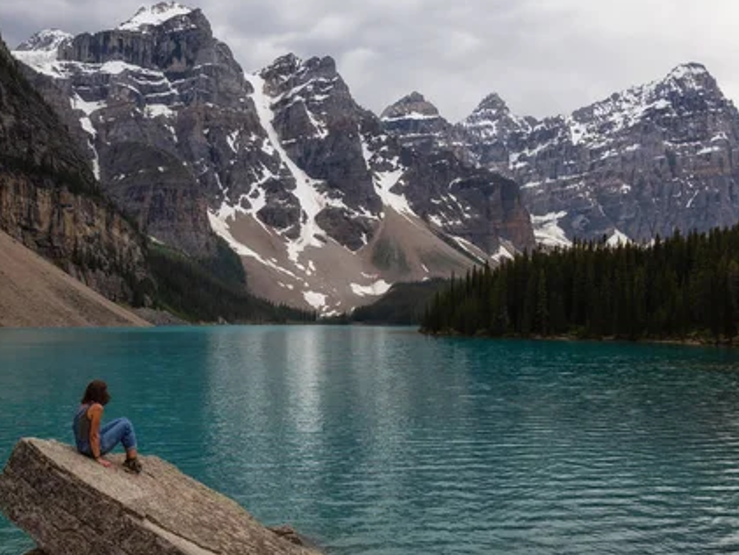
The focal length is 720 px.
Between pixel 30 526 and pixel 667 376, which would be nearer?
pixel 30 526

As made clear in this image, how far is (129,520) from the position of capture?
12333 mm

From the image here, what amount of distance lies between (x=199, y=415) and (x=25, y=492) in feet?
121

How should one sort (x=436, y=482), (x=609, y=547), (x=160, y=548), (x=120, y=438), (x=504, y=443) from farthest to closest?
1. (x=504, y=443)
2. (x=436, y=482)
3. (x=609, y=547)
4. (x=120, y=438)
5. (x=160, y=548)

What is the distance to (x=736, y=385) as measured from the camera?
65051 mm

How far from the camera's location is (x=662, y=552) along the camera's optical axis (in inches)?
836

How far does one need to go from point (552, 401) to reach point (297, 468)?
28.2 metres

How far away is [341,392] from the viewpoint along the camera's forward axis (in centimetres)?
6321

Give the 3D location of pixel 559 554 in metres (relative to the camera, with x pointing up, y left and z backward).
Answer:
(-8.16, -5.58, -21.10)

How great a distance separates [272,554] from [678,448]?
29.1 metres

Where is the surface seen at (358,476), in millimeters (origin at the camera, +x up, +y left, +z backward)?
(-8749, 465, -31360)

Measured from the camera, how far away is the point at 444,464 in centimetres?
3366

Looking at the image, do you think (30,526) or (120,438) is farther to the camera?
(120,438)

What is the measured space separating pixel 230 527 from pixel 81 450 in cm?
347

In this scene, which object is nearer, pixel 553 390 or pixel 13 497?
pixel 13 497

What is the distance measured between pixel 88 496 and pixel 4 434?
31110 mm

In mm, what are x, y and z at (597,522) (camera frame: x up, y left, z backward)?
(-8274, -7687, -24186)

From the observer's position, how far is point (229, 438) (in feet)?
134

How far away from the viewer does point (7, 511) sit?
13.1 meters

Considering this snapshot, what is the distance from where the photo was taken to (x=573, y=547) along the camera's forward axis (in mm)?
21714

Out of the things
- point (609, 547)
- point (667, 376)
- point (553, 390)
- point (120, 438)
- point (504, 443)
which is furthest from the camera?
point (667, 376)

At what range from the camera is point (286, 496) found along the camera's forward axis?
28.3m

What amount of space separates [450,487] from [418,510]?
12.4ft
